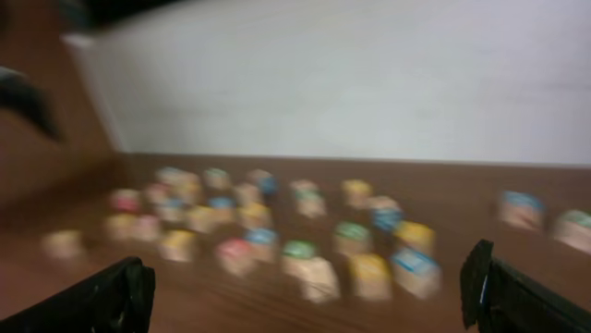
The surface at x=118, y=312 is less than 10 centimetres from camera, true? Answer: Yes.
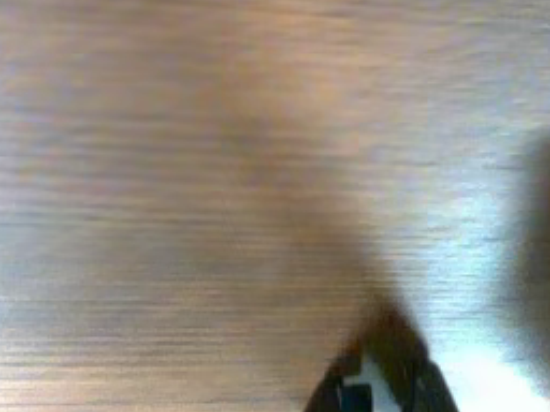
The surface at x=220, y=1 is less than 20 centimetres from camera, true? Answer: Yes.
